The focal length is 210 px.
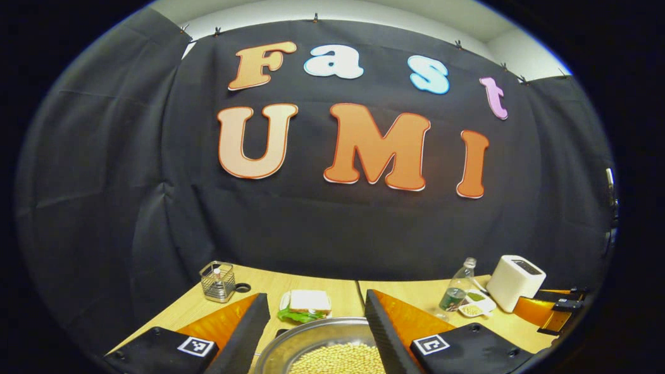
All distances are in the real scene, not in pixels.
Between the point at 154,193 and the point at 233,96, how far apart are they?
1.662 feet

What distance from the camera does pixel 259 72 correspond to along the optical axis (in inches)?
24.10

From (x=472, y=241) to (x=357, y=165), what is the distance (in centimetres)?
66.4

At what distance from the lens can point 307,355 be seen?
0.726 feet

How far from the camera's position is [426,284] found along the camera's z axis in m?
0.61

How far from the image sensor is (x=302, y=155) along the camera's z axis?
64.2 centimetres

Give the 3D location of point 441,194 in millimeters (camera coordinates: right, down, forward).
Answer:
(411, 24, 678)

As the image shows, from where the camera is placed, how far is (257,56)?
0.61m

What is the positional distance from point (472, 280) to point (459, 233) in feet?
1.29

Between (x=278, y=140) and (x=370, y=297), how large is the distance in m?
0.61

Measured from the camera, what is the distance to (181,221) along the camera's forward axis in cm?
62.4

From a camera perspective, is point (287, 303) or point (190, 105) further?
point (190, 105)

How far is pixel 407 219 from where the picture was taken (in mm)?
691

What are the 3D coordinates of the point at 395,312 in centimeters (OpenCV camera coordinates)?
(4.0, 8.2, 9.3)

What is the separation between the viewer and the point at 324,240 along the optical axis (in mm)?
702

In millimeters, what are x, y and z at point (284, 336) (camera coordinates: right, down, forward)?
(-63, 245, 209)

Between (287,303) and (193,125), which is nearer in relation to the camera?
(287,303)

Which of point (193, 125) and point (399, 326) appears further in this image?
point (193, 125)

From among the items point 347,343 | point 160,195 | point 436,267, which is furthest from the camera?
point 436,267

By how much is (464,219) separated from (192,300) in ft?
3.28

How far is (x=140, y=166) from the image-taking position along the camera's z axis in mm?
463

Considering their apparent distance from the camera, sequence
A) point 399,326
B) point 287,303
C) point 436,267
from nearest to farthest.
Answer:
point 399,326
point 287,303
point 436,267

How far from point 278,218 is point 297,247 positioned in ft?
0.48
